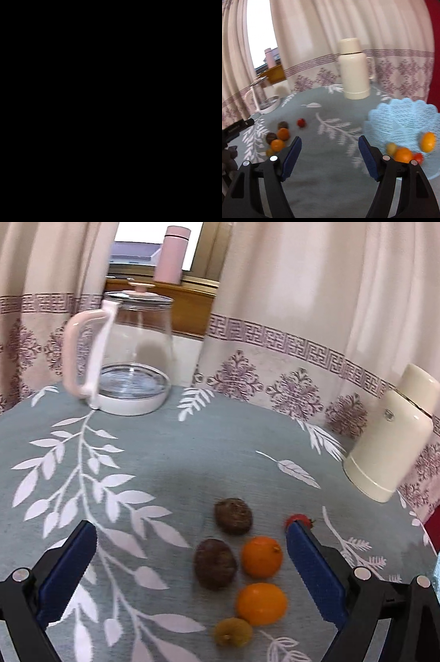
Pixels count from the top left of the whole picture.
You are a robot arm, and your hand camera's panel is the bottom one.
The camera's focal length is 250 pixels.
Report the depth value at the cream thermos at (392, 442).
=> Looks like 34.7 cm.
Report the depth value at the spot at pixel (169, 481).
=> Looks like 27.2 cm.
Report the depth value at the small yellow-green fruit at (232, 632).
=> Looks like 13.6 cm.
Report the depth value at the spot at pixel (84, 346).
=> Looks like 30.8 cm.
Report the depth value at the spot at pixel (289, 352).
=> Looks like 53.1 cm.
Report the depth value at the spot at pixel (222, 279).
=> Looks like 41.8 cm.
